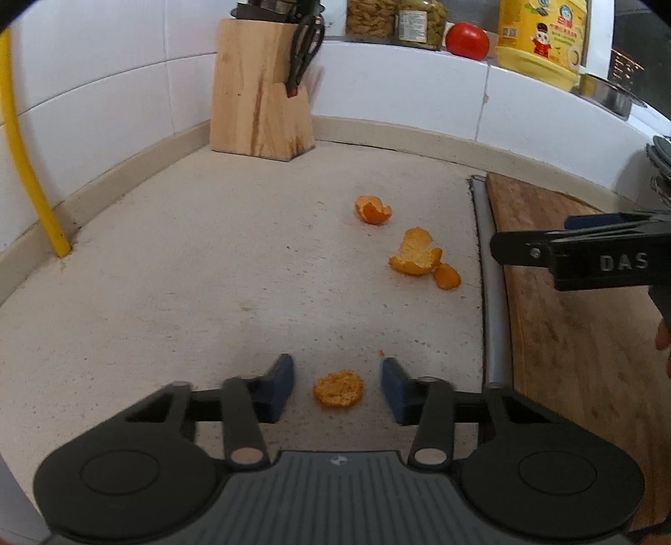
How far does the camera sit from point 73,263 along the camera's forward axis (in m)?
0.23

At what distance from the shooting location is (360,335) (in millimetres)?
189

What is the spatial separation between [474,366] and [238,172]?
0.35 m

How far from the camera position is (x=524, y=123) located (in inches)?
13.84

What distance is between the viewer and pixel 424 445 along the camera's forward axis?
0.06 m

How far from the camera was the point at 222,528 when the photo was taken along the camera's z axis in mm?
37

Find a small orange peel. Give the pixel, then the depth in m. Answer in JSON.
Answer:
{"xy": [339, 389], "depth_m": 0.156}

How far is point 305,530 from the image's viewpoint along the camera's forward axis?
3.9cm

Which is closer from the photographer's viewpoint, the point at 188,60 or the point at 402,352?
the point at 402,352

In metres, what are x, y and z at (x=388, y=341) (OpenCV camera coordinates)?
(0.031, 0.031, 0.185)

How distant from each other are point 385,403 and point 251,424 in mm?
98

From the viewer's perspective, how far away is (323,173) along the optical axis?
1.198ft

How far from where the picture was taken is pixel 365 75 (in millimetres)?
389

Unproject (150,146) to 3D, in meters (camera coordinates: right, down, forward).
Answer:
(-0.274, -0.211, 0.365)

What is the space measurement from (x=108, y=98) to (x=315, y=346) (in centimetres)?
40.3

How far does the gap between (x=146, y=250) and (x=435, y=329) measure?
9.92 inches

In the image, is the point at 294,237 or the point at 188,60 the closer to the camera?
the point at 294,237

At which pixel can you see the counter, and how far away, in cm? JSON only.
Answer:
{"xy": [189, 294], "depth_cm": 21.0}

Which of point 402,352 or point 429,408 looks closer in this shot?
point 429,408
